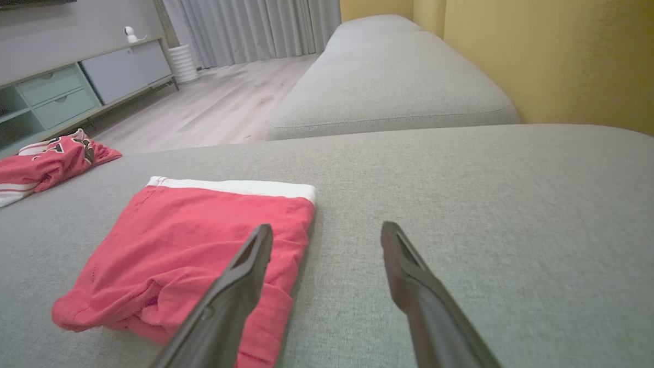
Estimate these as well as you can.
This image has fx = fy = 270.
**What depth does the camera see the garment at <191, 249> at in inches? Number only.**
7.3

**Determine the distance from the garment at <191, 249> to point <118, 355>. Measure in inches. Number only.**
3.6

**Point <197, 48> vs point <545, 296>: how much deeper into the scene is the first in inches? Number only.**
141.2

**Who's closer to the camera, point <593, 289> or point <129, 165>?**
point <593, 289>

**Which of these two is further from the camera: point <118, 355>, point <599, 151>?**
point <599, 151>

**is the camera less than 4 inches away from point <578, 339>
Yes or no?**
no

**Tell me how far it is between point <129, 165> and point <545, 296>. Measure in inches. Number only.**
22.3

